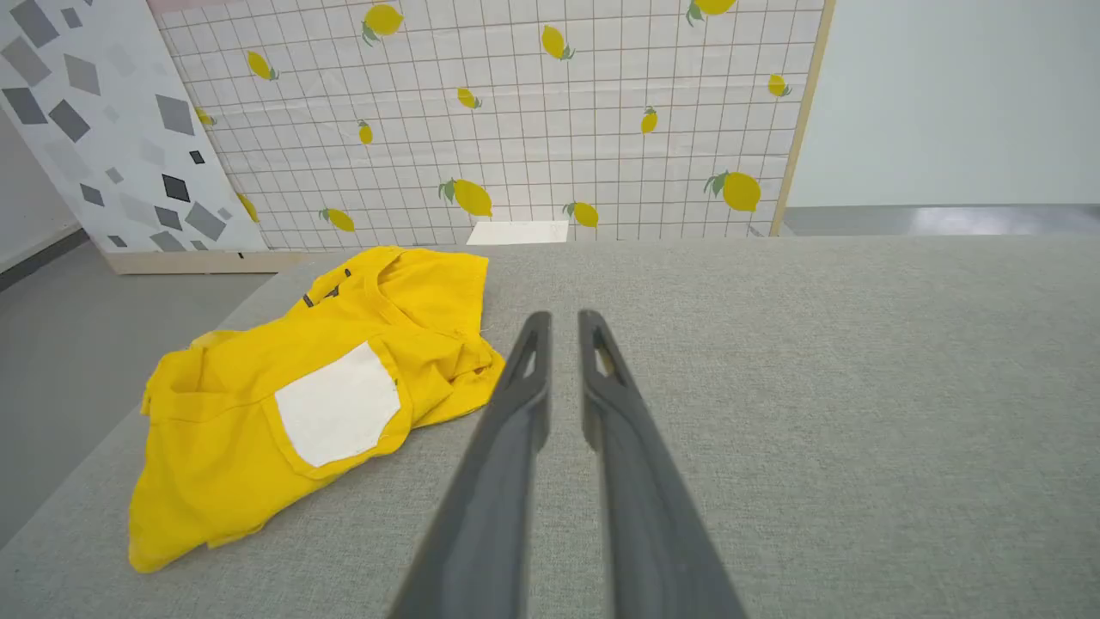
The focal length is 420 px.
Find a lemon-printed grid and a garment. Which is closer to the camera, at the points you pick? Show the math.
Lemon-printed grid: pixel (552, 144), depth ≈ 86.5 cm
Garment: pixel (292, 398), depth ≈ 23.0 cm
Compare the depths: 23.0 < 86.5
Closer: garment
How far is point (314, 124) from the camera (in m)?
0.875
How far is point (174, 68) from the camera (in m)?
0.818
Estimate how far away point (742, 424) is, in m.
0.238
